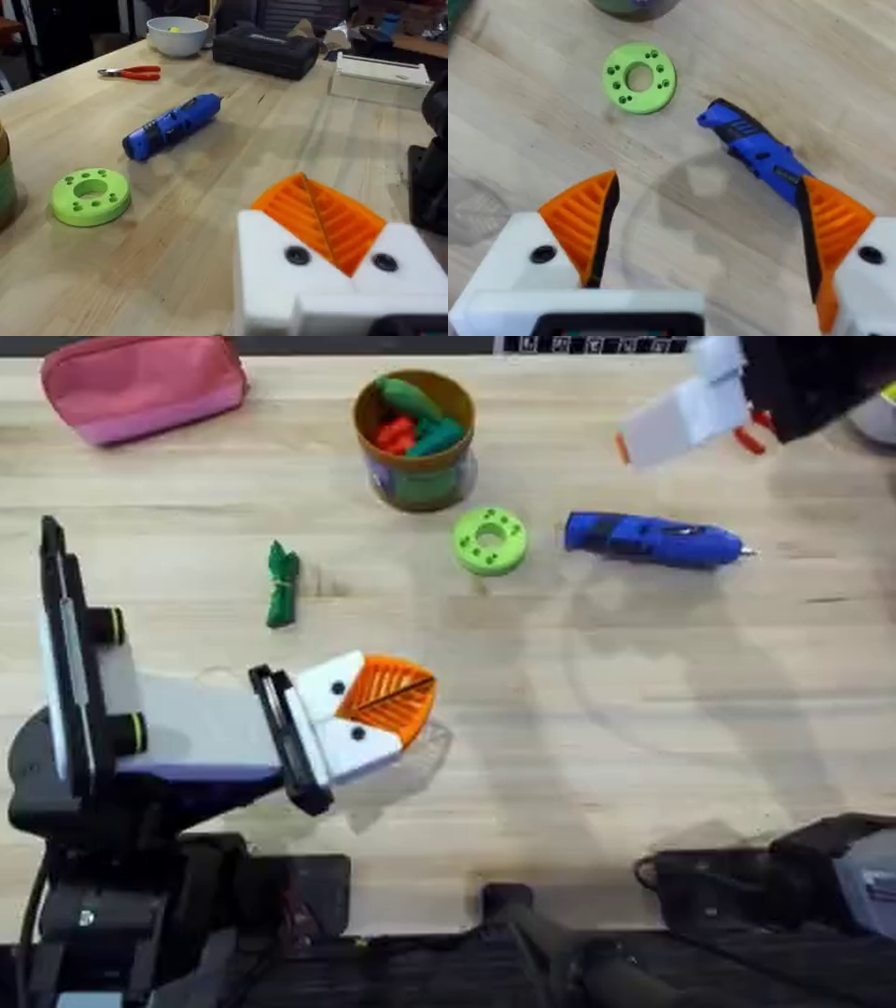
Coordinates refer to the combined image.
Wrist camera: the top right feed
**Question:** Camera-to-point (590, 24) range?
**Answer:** Roughly 17.4 in from the viewpoint.

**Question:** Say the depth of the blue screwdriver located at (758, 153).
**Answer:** 15.7 in or so.

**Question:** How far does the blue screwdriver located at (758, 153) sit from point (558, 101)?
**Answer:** About 10.3 in, straight-line.

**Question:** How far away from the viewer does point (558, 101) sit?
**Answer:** It's about 17.6 in away.

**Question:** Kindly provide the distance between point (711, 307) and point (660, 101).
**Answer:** Around 10.7 in.

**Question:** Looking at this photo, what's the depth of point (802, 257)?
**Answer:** Somewhere near 17.2 in.

